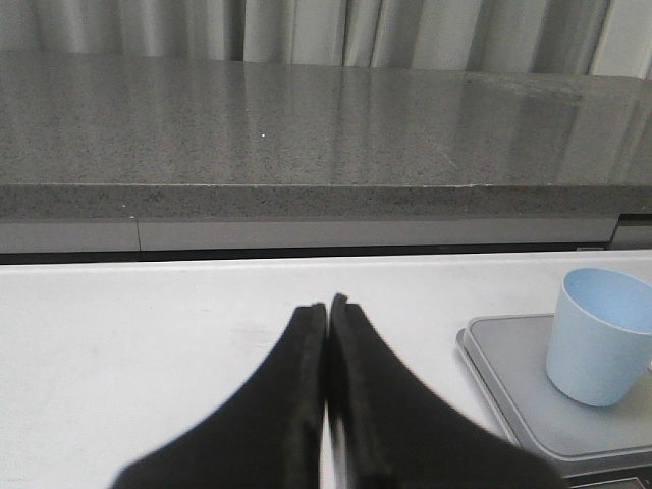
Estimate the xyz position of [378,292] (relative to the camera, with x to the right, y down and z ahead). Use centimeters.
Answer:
(5.6, 7.7, 54.2)

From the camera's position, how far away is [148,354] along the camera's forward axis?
44.2cm

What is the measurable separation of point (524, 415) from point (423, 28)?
3.246ft

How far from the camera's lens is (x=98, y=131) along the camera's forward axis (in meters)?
0.64

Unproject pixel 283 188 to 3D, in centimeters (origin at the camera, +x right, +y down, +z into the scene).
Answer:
(-4.7, -3.6, 54.0)

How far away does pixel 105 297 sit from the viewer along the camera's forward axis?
0.50 metres

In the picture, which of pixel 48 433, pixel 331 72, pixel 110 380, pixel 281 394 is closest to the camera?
pixel 281 394

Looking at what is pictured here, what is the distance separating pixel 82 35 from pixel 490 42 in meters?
0.90

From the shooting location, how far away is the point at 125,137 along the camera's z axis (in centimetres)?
63.0

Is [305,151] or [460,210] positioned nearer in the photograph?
[460,210]

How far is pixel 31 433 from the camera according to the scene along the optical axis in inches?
14.42

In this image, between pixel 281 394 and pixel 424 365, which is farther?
pixel 424 365

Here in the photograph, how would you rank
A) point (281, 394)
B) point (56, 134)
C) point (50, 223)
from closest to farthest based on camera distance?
point (281, 394) → point (50, 223) → point (56, 134)

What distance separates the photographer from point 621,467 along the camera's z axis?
0.34 m

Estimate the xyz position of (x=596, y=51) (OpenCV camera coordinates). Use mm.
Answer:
(634, -401, 1186)

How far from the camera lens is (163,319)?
481mm

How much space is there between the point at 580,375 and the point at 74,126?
2.063ft

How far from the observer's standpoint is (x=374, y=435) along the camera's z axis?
0.07 metres

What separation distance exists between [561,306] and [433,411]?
1.076 ft

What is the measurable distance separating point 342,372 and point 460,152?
615mm

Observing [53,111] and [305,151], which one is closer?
[305,151]

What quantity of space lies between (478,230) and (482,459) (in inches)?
23.13

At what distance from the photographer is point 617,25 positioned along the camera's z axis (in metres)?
1.16
